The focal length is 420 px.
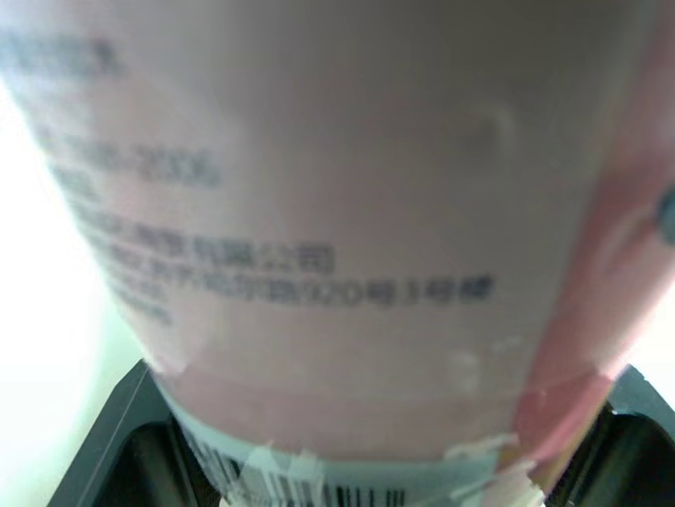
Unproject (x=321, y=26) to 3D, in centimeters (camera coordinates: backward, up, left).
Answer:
(-3.7, 2.0, 0.2)

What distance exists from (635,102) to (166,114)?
5.0 centimetres

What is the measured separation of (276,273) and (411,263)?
15mm

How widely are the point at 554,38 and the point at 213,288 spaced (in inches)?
1.79

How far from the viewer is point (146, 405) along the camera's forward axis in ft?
0.20

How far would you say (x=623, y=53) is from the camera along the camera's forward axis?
0.04 m

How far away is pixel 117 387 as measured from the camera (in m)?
0.07

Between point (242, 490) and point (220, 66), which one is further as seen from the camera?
point (242, 490)

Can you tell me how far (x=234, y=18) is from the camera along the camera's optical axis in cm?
3.7

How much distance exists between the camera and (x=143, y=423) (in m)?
0.06

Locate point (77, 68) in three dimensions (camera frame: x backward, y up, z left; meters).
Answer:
(-0.045, 0.021, 0.029)

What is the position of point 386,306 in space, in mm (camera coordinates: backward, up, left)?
(-48, -6, -6)

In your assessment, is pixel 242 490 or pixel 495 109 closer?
pixel 495 109

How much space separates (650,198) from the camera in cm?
5.0

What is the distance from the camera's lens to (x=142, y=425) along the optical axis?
0.06 metres

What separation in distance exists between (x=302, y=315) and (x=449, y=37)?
3.3 cm

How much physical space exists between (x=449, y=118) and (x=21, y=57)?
0.05 meters

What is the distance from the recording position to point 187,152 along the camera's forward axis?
0.146 ft

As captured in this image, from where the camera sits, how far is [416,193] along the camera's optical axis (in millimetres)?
43

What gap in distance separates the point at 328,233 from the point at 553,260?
2.7cm
